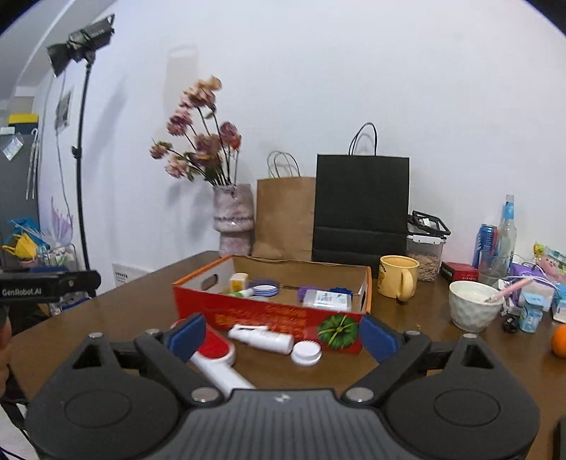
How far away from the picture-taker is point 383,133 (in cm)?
68.9

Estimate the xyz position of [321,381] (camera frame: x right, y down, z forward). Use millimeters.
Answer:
(49, 163, 312)

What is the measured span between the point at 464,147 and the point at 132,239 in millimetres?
1470

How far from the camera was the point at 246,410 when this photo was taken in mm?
50

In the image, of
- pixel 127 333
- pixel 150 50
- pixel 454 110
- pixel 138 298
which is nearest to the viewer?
pixel 127 333

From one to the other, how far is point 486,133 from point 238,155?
2.738 feet

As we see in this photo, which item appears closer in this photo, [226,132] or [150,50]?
[226,132]

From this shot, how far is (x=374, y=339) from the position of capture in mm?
114

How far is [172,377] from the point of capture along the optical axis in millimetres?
61

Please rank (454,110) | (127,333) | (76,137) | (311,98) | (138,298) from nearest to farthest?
1. (127,333)
2. (138,298)
3. (454,110)
4. (311,98)
5. (76,137)

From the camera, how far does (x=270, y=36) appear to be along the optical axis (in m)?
0.71

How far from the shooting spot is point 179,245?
108.3 centimetres

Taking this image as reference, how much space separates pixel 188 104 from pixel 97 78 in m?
1.25

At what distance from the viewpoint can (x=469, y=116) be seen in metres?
0.56

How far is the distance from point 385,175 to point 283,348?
1.640 feet

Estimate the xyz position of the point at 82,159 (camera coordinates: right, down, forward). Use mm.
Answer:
(-1324, -626, 1270)

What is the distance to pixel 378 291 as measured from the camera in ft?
1.94

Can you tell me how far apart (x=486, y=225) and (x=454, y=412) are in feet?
2.63

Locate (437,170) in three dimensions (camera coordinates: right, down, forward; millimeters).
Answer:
(454, -250, 656)

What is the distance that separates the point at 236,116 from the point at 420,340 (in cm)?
95.2

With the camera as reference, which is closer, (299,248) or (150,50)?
(299,248)

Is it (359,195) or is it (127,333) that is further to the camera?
(359,195)

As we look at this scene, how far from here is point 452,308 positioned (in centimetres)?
41.6
